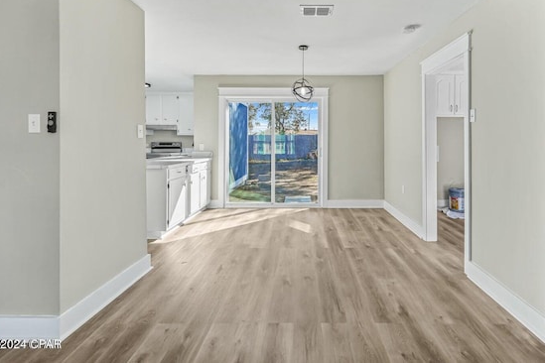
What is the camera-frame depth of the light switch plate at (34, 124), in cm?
202.9
